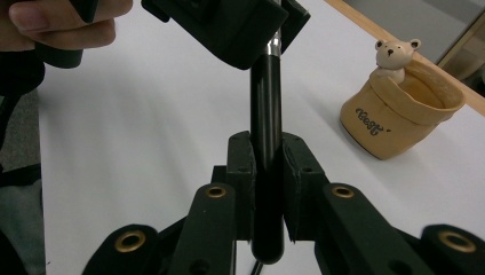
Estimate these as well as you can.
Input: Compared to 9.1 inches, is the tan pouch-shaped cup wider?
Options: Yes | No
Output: No
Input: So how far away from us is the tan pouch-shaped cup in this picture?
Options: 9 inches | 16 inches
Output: 9 inches
